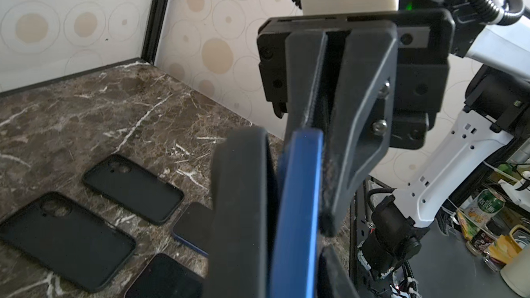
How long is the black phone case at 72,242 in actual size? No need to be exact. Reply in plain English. 15cm or so.
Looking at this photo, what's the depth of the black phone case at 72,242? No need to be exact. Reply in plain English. Somewhere near 34cm.
